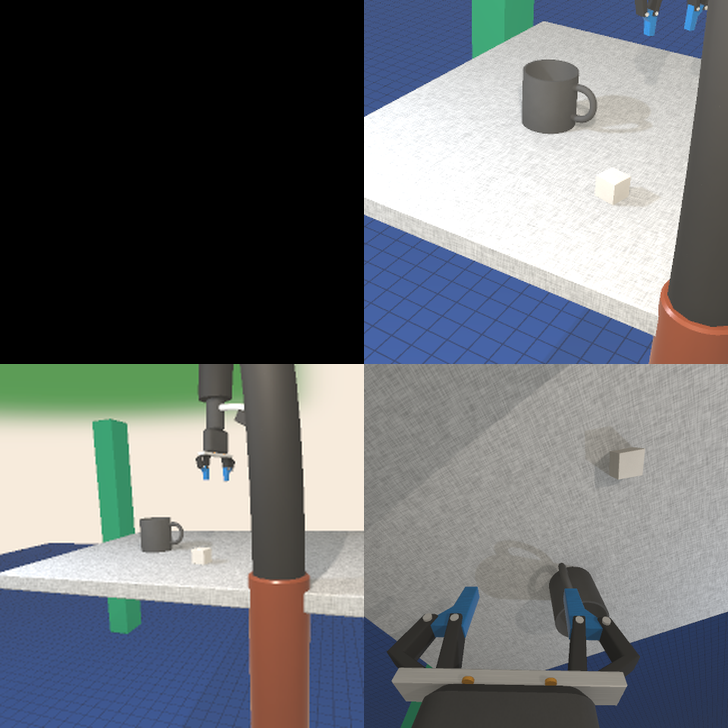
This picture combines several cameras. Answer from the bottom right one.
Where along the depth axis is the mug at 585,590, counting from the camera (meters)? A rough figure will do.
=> 0.28 meters
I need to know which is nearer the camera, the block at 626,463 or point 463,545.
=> the block at 626,463
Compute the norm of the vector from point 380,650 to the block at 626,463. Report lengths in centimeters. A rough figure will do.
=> 211 centimeters
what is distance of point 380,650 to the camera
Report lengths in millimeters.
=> 1510 millimeters
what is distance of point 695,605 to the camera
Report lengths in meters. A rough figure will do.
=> 0.41 meters
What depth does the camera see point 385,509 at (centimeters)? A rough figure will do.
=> 26 centimeters
